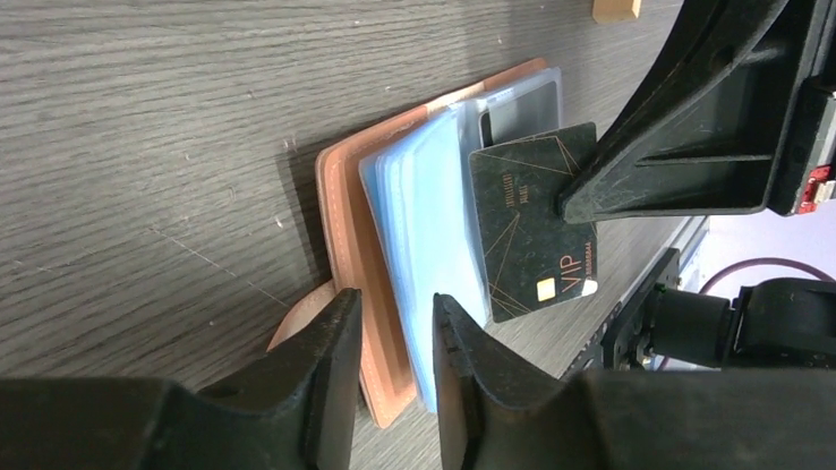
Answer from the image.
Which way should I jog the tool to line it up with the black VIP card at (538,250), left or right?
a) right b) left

a

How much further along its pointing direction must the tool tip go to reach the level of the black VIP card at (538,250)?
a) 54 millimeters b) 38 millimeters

a

